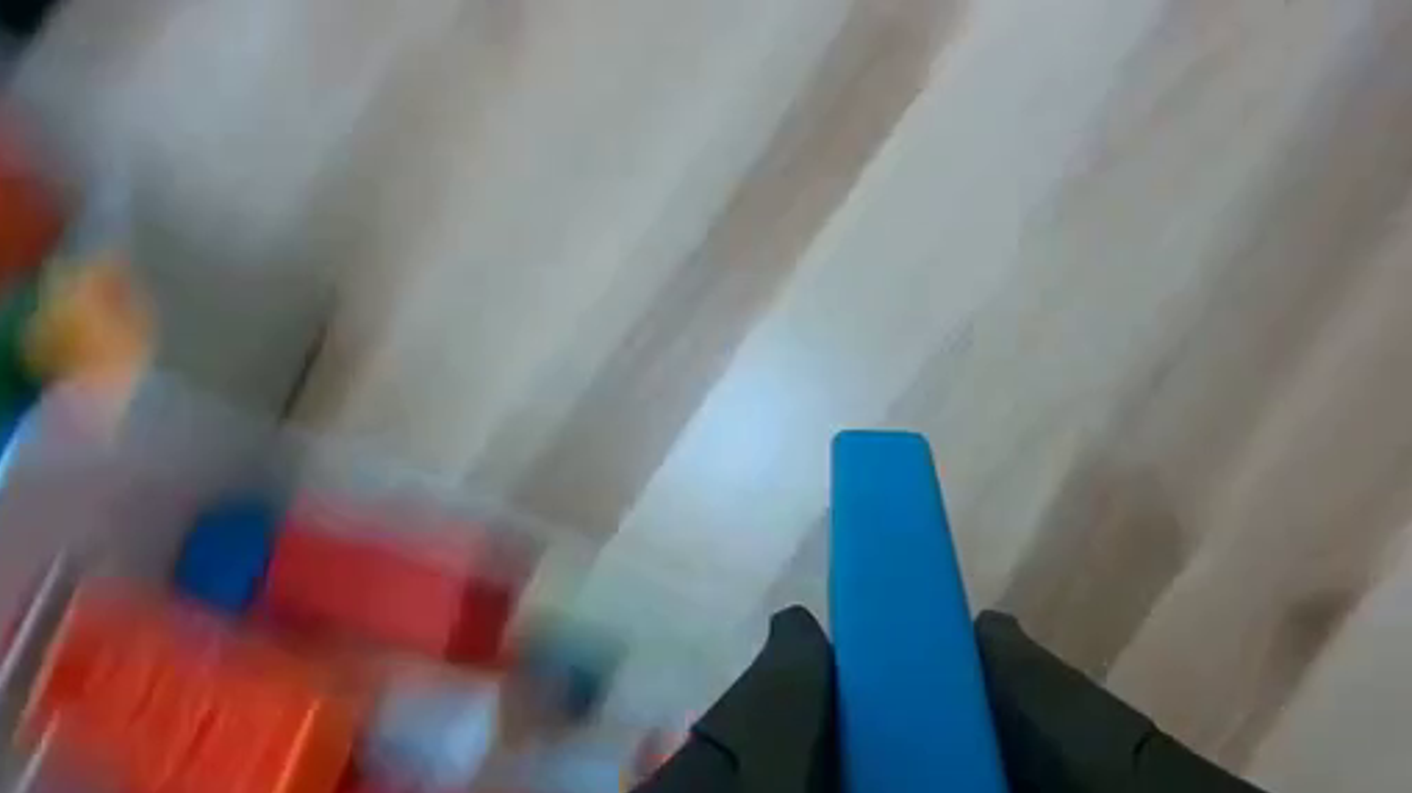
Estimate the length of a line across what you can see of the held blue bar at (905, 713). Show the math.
Physical size ≈ 1.4 cm
Opposite edges: (839, 713), (991, 713)
Size in the image = 991 − 839 = 152 px
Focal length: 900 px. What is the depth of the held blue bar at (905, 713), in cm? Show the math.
Depth = focal length × physical size / size in the image = 900 × 1.4 / 152 = 8.3 cm
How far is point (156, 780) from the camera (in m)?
0.183
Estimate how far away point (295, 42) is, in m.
0.259
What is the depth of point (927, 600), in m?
0.098
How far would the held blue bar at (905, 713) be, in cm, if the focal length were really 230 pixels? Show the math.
Depth = focal length × physical size / size in the image = 230 × 1.4 / 152 = 2.1 cm
